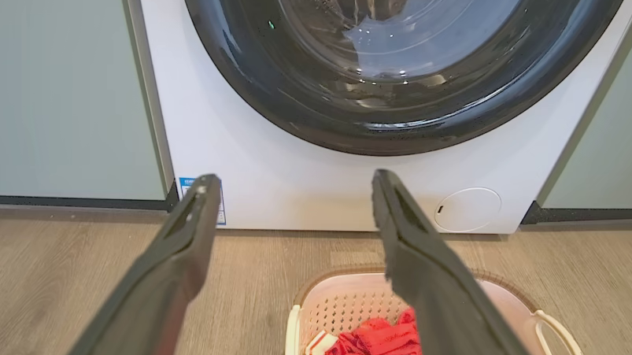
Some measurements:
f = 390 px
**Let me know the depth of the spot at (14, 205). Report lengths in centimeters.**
It's roughly 73.4 cm from the lens.

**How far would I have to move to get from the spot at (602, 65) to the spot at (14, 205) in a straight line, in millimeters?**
Best guess: 1017 mm.

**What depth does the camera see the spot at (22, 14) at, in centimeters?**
Approximately 43.0 cm.

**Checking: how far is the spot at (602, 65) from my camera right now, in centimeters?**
It's about 50.4 cm away.

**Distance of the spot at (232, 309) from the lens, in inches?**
About 24.4 in.

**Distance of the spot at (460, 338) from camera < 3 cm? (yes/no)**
no

